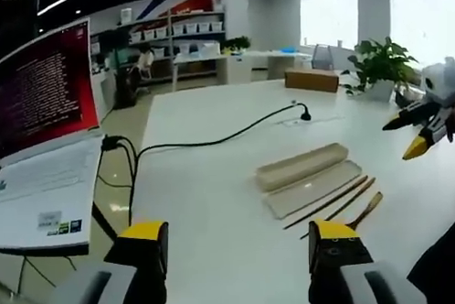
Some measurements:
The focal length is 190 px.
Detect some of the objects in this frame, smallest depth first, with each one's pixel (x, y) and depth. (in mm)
- wooden chopstick: [377, 197], 307 mm
- green potted plant: [380, 68], 827 mm
- brown cardboard box: [316, 80], 966 mm
- white storage bin: [213, 48], 3171 mm
- green potted plant: [239, 43], 3302 mm
- white storage bin: [135, 37], 4459 mm
- white storage bin: [161, 33], 4610 mm
- white storage bin: [177, 28], 4675 mm
- white storage bin: [191, 28], 4772 mm
- white storage bin: [158, 53], 4799 mm
- white storage bin: [203, 27], 4835 mm
- white storage bin: [216, 27], 4938 mm
- white storage bin: [184, 48], 4953 mm

